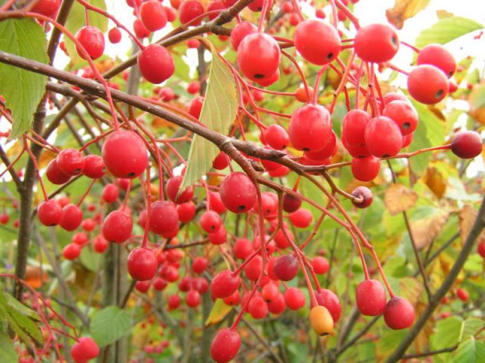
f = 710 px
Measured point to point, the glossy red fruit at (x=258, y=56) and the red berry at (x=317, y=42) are 13 millimetres apart.
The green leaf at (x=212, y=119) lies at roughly 174 millimetres from the camera.
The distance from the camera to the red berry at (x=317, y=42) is 149 millimetres.
